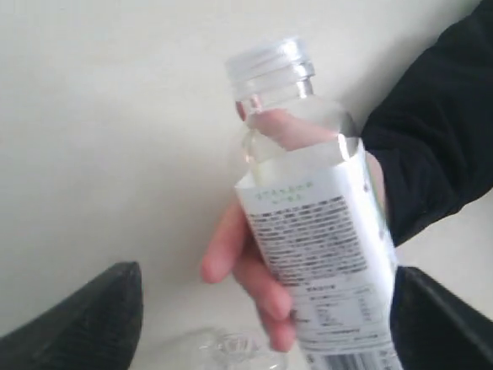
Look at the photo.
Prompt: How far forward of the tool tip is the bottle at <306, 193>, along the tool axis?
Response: 0.054 meters

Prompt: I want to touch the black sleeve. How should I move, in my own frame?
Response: right by 0.146 meters, up by 0.000 meters, forward by 0.223 meters

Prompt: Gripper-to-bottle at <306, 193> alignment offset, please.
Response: right by 0.014 meters, up by 0.009 meters

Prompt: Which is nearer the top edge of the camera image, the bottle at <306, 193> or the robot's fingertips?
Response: the bottle at <306, 193>

